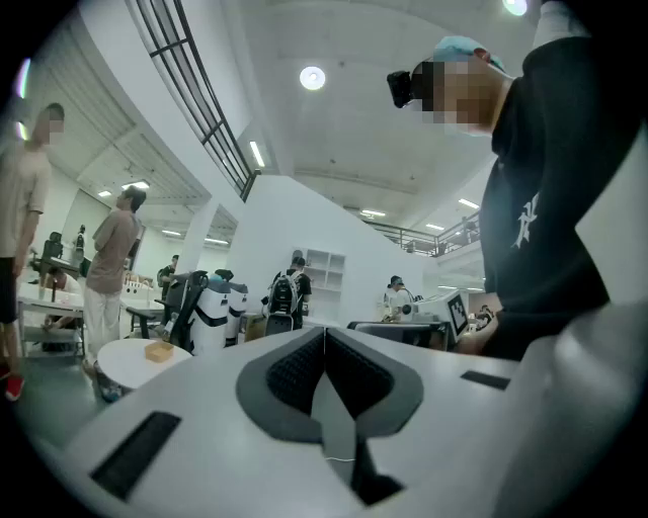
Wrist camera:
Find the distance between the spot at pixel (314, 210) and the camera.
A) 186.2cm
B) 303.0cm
B) 303.0cm
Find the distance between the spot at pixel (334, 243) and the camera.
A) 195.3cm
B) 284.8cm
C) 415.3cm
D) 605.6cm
B) 284.8cm
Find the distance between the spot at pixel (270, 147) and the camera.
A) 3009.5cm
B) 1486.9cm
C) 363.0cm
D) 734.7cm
C) 363.0cm
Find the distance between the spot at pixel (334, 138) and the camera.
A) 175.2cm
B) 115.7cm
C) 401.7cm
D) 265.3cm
C) 401.7cm
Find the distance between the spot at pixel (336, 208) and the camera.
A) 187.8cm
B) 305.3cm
B) 305.3cm
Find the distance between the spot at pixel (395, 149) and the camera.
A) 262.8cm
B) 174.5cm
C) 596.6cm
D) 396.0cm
D) 396.0cm
